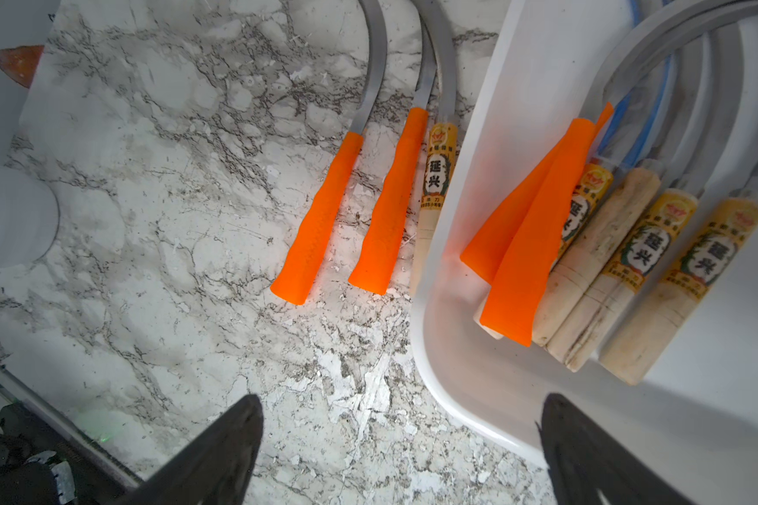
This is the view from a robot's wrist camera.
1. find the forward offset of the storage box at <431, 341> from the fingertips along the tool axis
6.5 centimeters
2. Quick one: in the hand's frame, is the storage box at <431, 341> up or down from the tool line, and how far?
down 3.2 centimeters
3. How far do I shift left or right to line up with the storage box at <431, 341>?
right 2.1 centimeters
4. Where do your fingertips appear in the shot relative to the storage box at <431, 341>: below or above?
below
